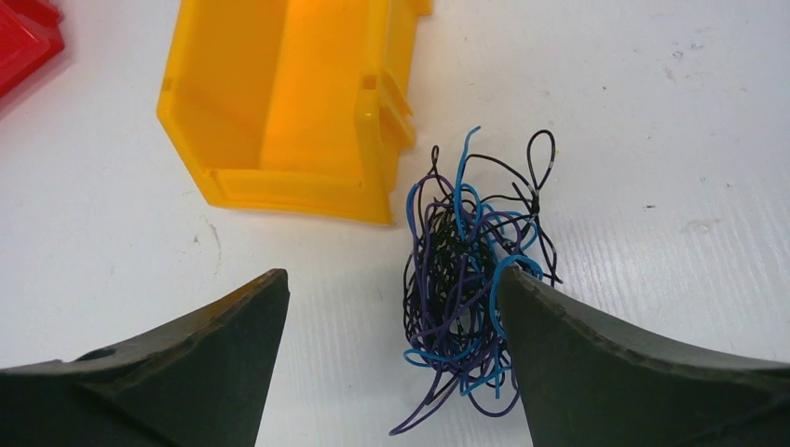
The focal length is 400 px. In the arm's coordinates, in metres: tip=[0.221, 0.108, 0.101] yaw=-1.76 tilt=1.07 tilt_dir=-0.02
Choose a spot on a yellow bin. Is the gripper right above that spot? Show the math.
Yellow bin: pixel (283, 111)
Where the gripper would land: (422, 280)
Gap right in the picture: about -0.106 m
Gap up in the picture: about 0.120 m
Picture right, in the arm's axes = (cos(yaw), sin(yaw)) = (cos(-1.76), sin(-1.76)) = (-0.188, -0.982)
Picture up, in the arm's axes = (-sin(yaw), cos(yaw)) = (0.982, -0.188)
Move = gap right * picture right + gap up * picture up = -0.106 * (-0.188, -0.982) + 0.120 * (0.982, -0.188) = (0.138, 0.082) m
Goal = tip + move = (0.221, 0.108) + (0.138, 0.082) = (0.359, 0.190) m
Length of the move = sqrt(0.138^2 + 0.082^2) = 0.161 m
Lined up (within 0.02 m)? 0.161 >= 0.02, so no
